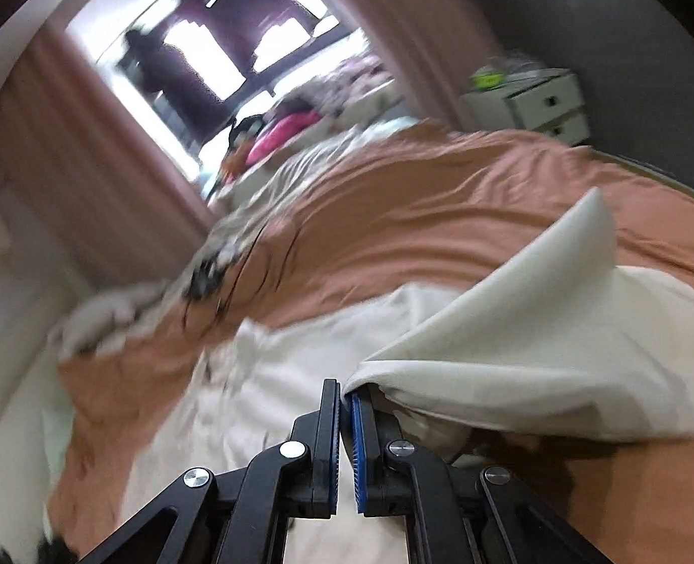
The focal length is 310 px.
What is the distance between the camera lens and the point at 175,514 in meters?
0.046

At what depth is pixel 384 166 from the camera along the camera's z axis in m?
0.617

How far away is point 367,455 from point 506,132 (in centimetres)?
75.6

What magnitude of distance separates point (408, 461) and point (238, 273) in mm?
680

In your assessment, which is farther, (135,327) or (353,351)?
(135,327)

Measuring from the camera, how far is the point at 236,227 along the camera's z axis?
3.660 feet

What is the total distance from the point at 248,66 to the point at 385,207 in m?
1.647

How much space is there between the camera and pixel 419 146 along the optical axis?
2.208 ft

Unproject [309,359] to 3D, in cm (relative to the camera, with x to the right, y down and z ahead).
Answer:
(-5.0, 10.5, 40.9)

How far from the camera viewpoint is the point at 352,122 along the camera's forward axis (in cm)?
135.3

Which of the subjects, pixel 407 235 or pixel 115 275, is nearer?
pixel 407 235

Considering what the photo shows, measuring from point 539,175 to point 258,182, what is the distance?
4.243 feet

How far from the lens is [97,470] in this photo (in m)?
0.581

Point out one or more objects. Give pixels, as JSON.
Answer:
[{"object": "shirt", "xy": [514, 345]}]

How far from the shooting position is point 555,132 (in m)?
0.951

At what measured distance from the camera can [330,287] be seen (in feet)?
1.722

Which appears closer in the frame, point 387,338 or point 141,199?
point 387,338

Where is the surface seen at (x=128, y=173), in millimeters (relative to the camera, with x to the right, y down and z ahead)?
(-1062, -561, 1184)
